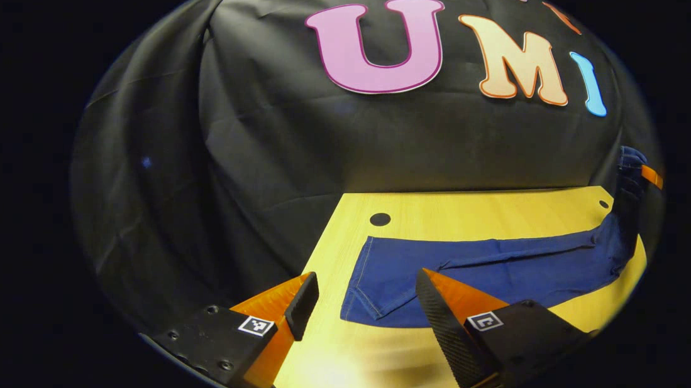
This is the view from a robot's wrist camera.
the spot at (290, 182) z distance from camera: 64.0 cm
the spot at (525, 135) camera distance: 35.9 cm
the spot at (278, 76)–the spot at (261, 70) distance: 6.2 cm
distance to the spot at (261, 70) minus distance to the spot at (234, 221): -24.6 cm
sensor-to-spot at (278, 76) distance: 42.5 cm
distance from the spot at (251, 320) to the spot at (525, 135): 65.1 cm
